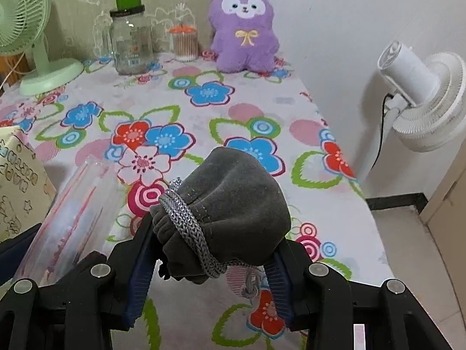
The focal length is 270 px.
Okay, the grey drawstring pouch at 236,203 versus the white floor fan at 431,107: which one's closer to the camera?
grey drawstring pouch
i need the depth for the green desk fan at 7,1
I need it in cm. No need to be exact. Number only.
32
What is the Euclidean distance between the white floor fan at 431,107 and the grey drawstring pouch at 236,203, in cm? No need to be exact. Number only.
63
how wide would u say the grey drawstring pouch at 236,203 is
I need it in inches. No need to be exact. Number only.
2
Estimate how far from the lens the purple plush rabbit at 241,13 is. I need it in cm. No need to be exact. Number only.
48
